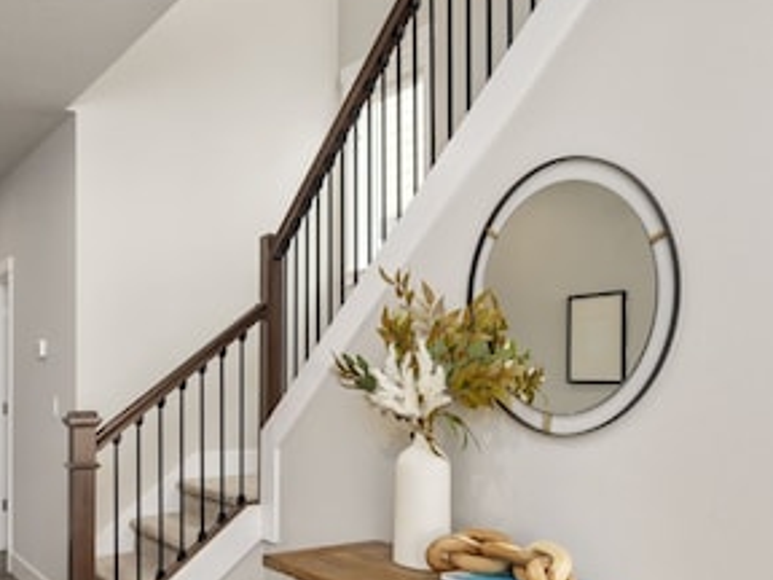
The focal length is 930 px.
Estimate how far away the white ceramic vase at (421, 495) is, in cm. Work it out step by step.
Endpoints: (421, 436), (417, 570)
Real size ≈ 39.1 cm
Apparent size = √((421 - 417)² + (570 - 436)²) = 134 px
Distance = focal length · real size / apparent size = 930 · 39.1 / 134 = 271.4 cm
